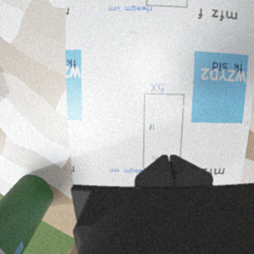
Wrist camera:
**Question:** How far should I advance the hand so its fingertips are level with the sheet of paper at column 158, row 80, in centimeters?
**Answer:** 10.5 centimeters along the approach axis.

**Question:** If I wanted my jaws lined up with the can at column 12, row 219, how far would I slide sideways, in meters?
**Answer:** 0.146 meters left or so.

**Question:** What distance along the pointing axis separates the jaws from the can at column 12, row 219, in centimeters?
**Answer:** About 0.8 centimeters, forward only.

